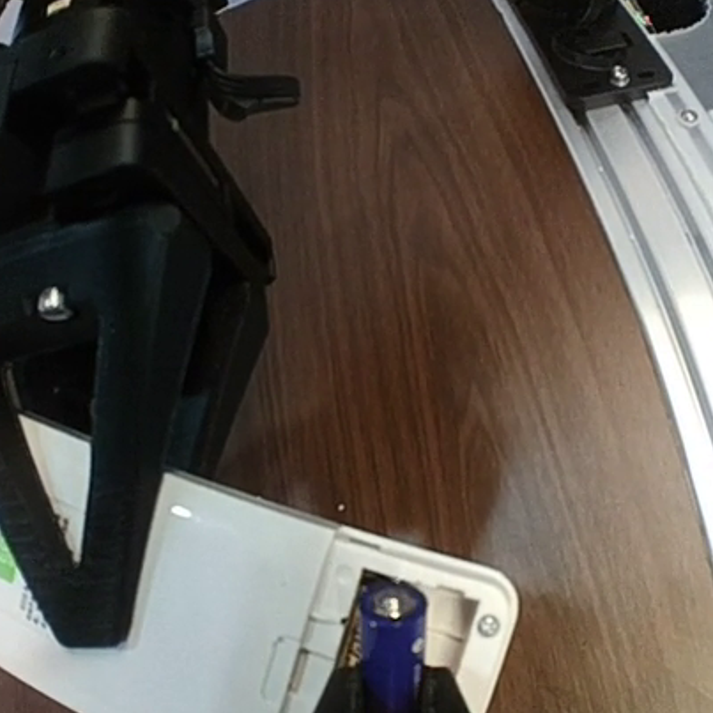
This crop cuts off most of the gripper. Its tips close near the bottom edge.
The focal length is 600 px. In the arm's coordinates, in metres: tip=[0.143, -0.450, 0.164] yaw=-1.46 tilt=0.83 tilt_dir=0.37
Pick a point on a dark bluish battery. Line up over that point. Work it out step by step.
Dark bluish battery: pixel (395, 609)
Going straight down, the gripper lands at: (391, 693)
Error right in the image ≈ 0.006 m
Error up in the image ≈ 0.014 m
Image right, in the arm's axes = (cos(yaw), sin(yaw)) = (cos(-1.46), sin(-1.46)) = (0.111, -0.994)
Image up, in the arm's axes = (-sin(yaw), cos(yaw)) = (0.994, 0.111)
Move = error right * image right + error up * image up = 0.006 * (0.111, -0.994) + 0.014 * (0.994, 0.111) = (0.015, -0.004) m
Goal = tip + move = (0.143, -0.450) + (0.015, -0.004) = (0.158, -0.454) m
Distance to move = sqrt(0.015^2 + (-0.004)^2) = 0.016 m
Lined up before moving (within 0.02 m)? 0.016 < 0.02, so yes
